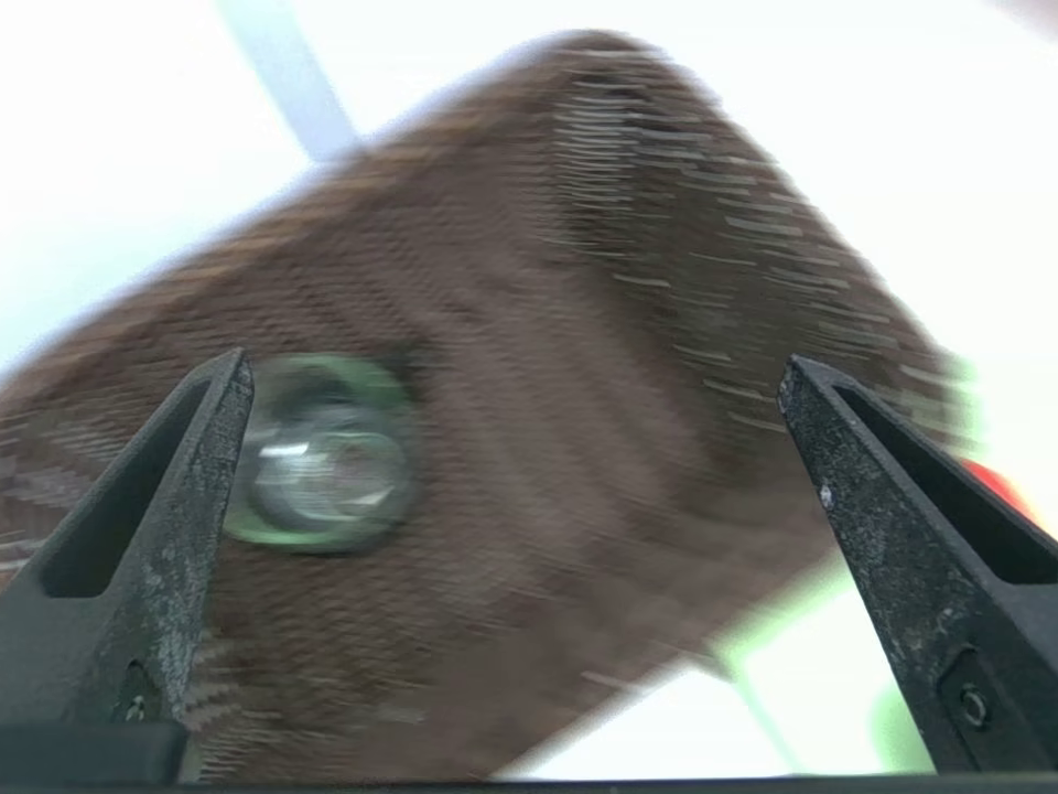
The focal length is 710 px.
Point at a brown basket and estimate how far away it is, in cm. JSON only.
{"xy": [571, 238], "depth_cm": 32.5}
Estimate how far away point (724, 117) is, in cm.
23.3
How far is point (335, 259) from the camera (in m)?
0.27
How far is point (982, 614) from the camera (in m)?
0.07
